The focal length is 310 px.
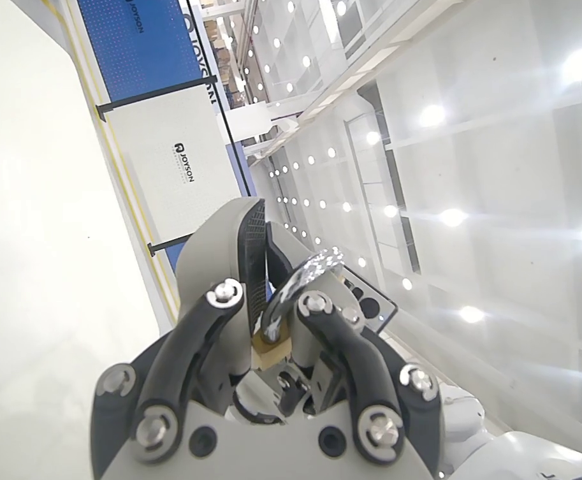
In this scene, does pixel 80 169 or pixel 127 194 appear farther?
pixel 127 194

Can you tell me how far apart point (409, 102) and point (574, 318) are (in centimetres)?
352.7

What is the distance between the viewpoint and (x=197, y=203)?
229.8 cm

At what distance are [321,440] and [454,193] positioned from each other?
4988mm

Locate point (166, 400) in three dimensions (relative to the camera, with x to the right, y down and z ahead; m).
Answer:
(-0.033, 0.042, 0.079)

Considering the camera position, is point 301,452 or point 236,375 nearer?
point 301,452

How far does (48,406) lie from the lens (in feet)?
0.840

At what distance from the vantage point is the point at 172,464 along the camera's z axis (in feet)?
0.228

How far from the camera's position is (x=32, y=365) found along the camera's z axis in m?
0.252

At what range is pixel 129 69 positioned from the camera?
2024 mm

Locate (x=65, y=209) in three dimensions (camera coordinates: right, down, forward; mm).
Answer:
(-298, -40, 379)

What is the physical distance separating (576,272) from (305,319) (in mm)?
4423

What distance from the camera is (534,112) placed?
2.993 m

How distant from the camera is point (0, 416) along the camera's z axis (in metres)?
0.204

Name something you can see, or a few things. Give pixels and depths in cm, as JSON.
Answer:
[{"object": "lock", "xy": [270, 349], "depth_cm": 13.3}]

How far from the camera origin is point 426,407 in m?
0.092

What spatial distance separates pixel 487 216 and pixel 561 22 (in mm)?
2223

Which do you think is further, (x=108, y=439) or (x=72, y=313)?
(x=72, y=313)
